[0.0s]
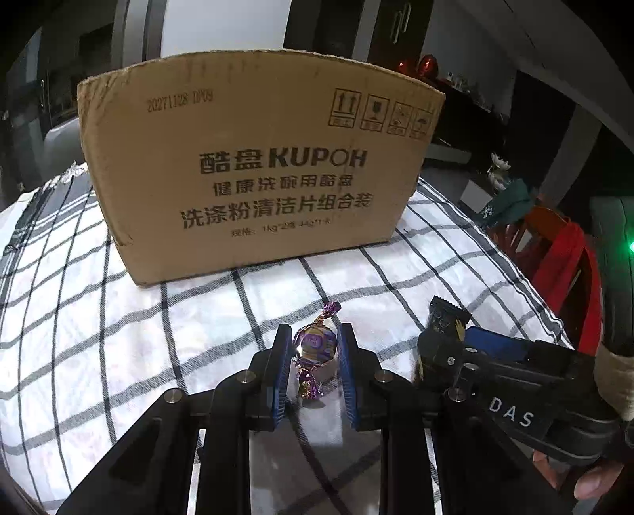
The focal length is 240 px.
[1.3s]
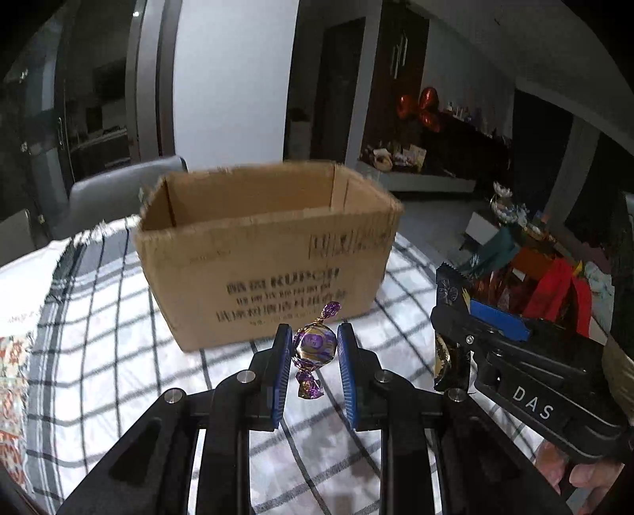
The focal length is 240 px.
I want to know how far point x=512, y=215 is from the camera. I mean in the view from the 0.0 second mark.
14.2 inches
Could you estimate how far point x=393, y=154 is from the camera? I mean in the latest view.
88.6 inches
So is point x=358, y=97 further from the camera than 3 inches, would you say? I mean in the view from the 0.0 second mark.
yes
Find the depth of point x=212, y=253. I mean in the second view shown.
6.6 inches
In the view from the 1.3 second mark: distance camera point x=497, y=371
2.7 inches
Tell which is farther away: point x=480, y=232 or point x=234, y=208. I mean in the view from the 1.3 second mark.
point x=480, y=232
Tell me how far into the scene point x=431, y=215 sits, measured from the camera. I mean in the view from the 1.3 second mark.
94.0 inches
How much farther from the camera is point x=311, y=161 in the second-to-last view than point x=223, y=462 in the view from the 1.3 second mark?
3.6 inches
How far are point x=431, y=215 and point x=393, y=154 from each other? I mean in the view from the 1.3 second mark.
30.4 inches
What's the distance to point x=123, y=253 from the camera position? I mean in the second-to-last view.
4.9 inches
